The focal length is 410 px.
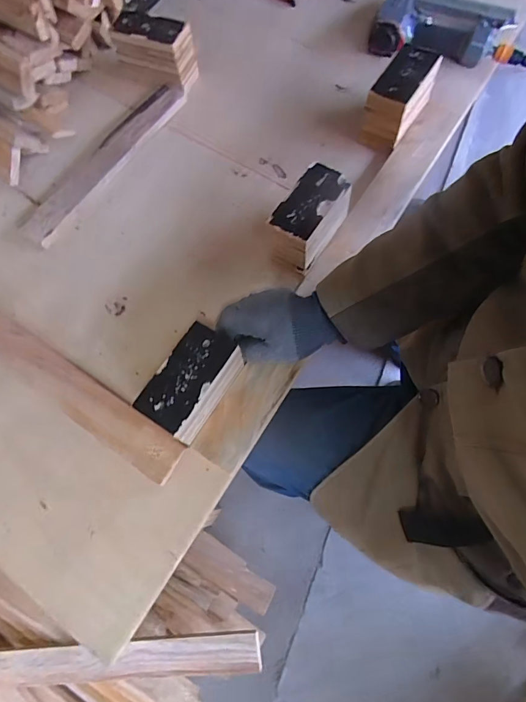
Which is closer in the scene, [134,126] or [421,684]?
[134,126]

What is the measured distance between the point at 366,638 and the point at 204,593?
0.389m

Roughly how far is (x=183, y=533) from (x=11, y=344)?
32.4cm

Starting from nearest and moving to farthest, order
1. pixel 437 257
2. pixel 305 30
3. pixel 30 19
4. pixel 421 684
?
pixel 437 257
pixel 30 19
pixel 305 30
pixel 421 684

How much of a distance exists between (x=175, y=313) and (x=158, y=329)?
32mm

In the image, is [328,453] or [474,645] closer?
[328,453]

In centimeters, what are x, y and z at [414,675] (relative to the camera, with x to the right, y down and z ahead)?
(32.3, 68.9, 89.7)

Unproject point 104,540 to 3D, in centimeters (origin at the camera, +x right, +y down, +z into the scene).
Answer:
(-17.7, 21.1, 47.2)

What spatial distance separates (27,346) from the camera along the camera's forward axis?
0.539 meters

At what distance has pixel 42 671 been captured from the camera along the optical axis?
73.5cm

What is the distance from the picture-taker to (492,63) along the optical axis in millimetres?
676

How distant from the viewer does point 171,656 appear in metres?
0.696

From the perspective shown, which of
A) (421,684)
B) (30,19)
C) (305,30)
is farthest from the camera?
(421,684)

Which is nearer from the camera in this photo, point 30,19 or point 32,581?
point 32,581

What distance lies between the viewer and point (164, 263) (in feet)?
1.966

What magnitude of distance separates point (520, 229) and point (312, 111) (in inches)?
18.08

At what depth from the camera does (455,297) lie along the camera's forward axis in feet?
1.398

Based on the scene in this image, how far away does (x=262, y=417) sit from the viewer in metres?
0.506

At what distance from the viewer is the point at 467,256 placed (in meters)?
0.394

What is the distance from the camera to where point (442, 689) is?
2.920 ft

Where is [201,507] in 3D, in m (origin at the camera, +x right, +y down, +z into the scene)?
(-0.070, 0.178, 0.477)

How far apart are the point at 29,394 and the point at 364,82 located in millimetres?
712

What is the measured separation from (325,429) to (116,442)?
0.862 ft
